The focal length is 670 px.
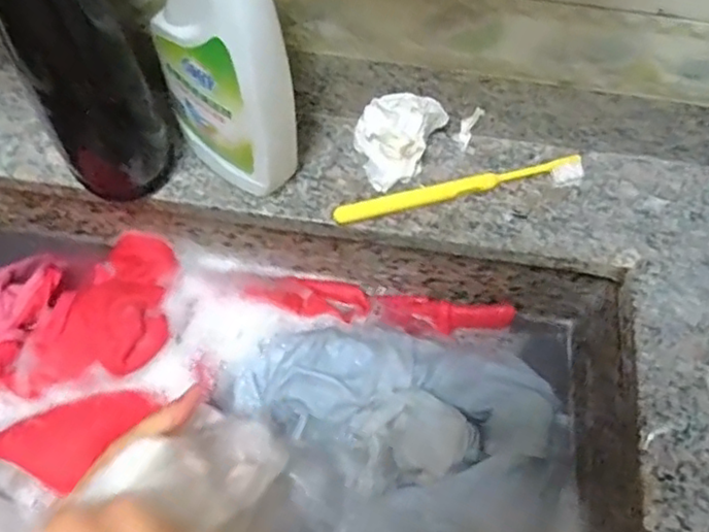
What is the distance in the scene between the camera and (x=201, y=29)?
34.6 centimetres

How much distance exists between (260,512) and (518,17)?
0.345 metres

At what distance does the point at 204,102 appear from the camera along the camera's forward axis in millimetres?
396

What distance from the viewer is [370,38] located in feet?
1.377

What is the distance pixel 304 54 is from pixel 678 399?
321mm

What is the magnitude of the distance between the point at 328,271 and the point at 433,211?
4.73 inches

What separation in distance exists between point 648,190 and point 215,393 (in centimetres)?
34.6

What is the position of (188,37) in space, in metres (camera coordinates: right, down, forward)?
(-0.089, -0.122, 0.357)

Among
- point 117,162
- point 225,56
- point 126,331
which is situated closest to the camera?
point 225,56

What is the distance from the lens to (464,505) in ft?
1.535

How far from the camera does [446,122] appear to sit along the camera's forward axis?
46.6 cm

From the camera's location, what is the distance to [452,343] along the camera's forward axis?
0.541 m

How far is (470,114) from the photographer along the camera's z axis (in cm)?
46.3

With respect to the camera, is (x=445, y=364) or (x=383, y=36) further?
(x=445, y=364)

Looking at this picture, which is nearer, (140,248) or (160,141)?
(160,141)

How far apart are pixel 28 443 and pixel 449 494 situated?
300 millimetres

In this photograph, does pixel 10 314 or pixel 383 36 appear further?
pixel 10 314

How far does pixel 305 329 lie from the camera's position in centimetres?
51.5

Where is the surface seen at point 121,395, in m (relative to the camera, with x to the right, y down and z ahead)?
(-0.172, 0.095, 0.489)

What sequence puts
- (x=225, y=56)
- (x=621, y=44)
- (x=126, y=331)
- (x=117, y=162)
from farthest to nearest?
(x=126, y=331) > (x=117, y=162) > (x=621, y=44) > (x=225, y=56)

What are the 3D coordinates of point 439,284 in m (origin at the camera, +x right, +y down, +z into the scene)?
(0.068, 0.015, 0.535)

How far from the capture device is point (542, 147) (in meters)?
0.482
